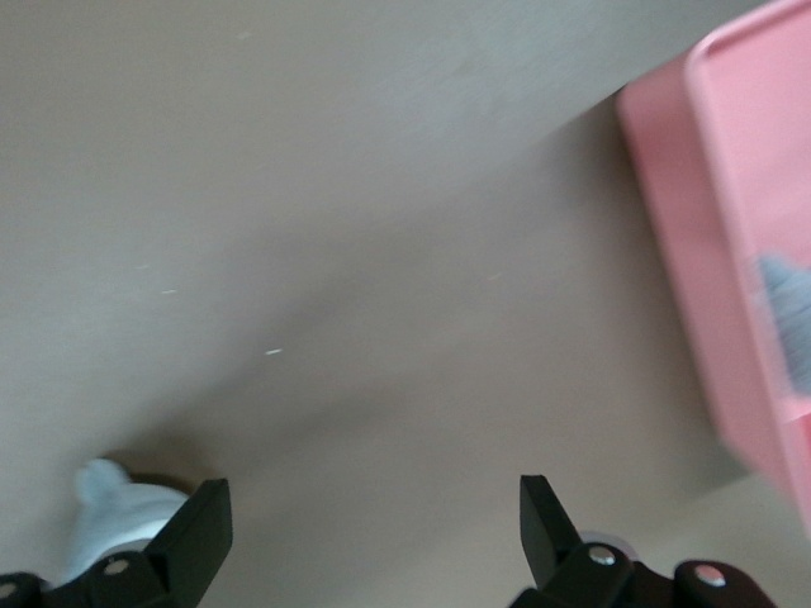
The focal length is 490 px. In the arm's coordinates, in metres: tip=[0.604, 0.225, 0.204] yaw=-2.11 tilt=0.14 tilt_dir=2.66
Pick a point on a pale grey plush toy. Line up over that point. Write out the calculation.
Pale grey plush toy: at (787, 281)
Spot straight below the gripper: (388, 315)
Gap right in the image ~ 0.268 m
Gap up in the image ~ 0.029 m
Image right, in the arm's axes = (cos(yaw), sin(yaw)) = (cos(-2.11), sin(-2.11)) = (-0.513, -0.858)
Image up, in the arm's axes = (-sin(yaw), cos(yaw)) = (0.858, -0.513)
Move = gap right * image right + gap up * image up = 0.268 * (-0.513, -0.858) + 0.029 * (0.858, -0.513) = (-0.113, -0.245) m
New position = tip + move = (0.604, 0.225) + (-0.113, -0.245) = (0.491, -0.020) m
Distance to move = sqrt((-0.113)**2 + (-0.245)**2) = 0.270 m
Lined up already (within 0.02 m)? 0.270 >= 0.02, so no
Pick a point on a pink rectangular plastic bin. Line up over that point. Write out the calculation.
Pink rectangular plastic bin: at (693, 138)
Spot straight below the gripper: (388, 315)
Gap right in the image ~ 0.167 m
Gap up in the image ~ 0.118 m
Image right, in the arm's axes = (cos(yaw), sin(yaw)) = (cos(-2.11), sin(-2.11)) = (-0.513, -0.858)
Image up, in the arm's axes = (-sin(yaw), cos(yaw)) = (0.858, -0.513)
Move = gap right * image right + gap up * image up = 0.167 * (-0.513, -0.858) + 0.118 * (0.858, -0.513) = (0.016, -0.204) m
New position = tip + move = (0.604, 0.225) + (0.016, -0.204) = (0.620, 0.021) m
Distance to move = sqrt(0.016**2 + (-0.204)**2) = 0.205 m
Lined up already (within 0.02 m)? 0.205 >= 0.02, so no
